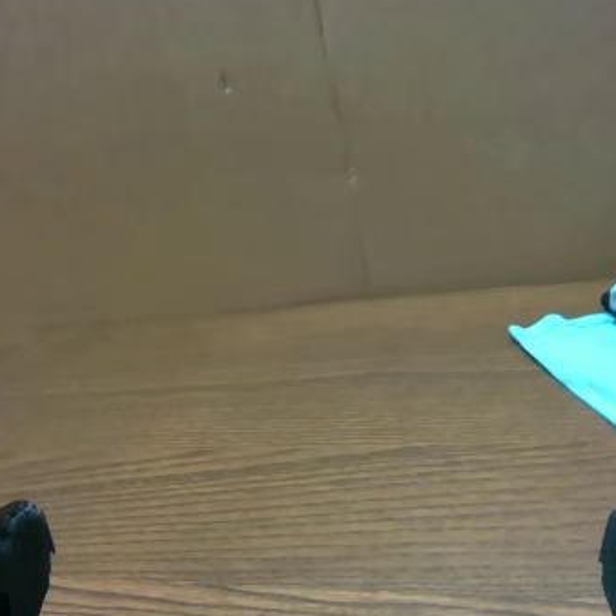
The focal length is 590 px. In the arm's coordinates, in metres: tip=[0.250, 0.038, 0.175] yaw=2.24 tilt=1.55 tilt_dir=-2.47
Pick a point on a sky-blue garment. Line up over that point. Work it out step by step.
Sky-blue garment: at (587, 349)
Where the gripper would land: below the image
Error right in the image: about 0.176 m
Error up in the image: about 0.340 m
Image right, in the arm's axes = (cos(yaw), sin(yaw)) = (cos(2.24), sin(2.24)) = (-0.620, 0.784)
Image up, in the arm's axes = (-sin(yaw), cos(yaw)) = (-0.784, -0.620)
Move = error right * image right + error up * image up = 0.176 * (-0.620, 0.784) + 0.340 * (-0.784, -0.620) = (-0.376, -0.073) m
Target = tip + move = (0.250, 0.038) + (-0.376, -0.073) = (-0.126, -0.035) m
Distance to move = sqrt((-0.376)^2 + (-0.073)^2) = 0.383 m
Already lined up (within 0.02 m)? 0.383 >= 0.02, so no
